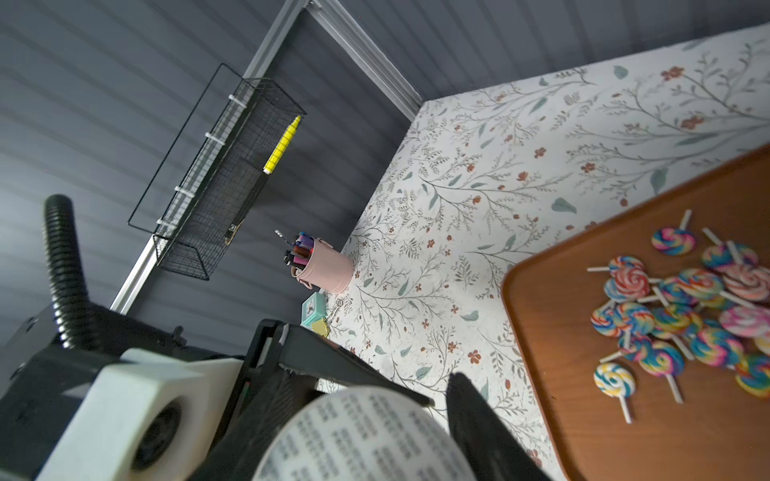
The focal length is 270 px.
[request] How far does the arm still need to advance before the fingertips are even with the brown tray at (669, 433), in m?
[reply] 0.062 m
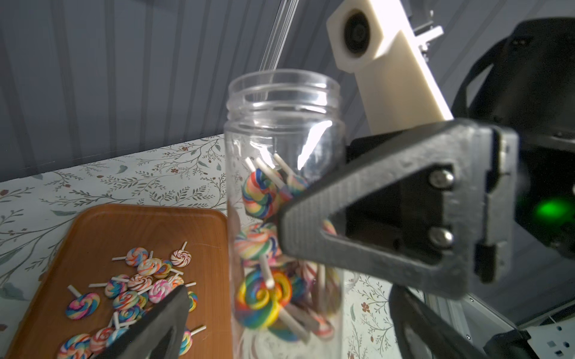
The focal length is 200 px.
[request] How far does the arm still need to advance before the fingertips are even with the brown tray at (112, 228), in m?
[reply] 0.179 m
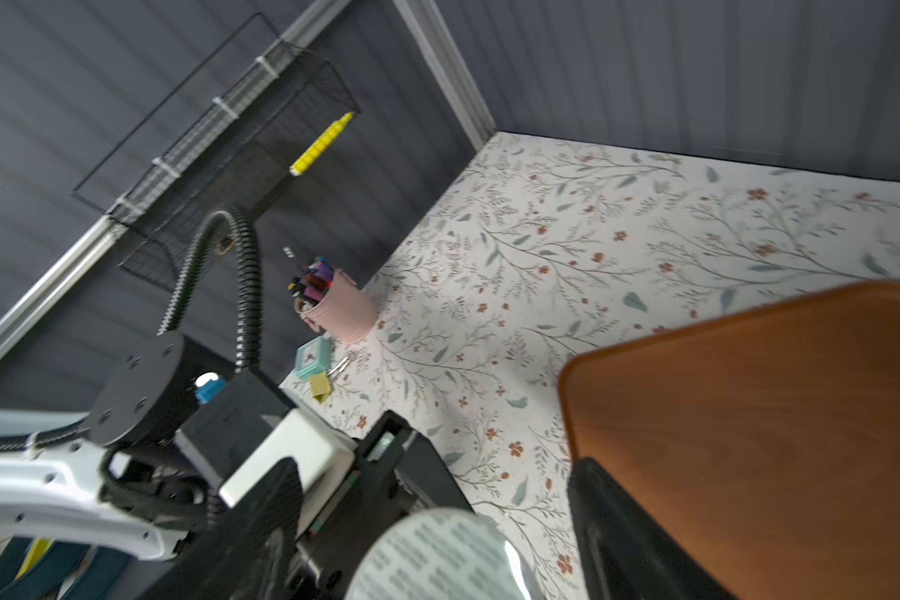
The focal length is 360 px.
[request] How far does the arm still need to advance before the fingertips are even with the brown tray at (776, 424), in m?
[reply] 0.153 m
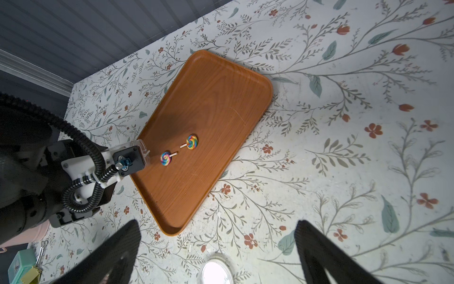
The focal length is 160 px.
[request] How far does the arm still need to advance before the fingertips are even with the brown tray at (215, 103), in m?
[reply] 0.242 m
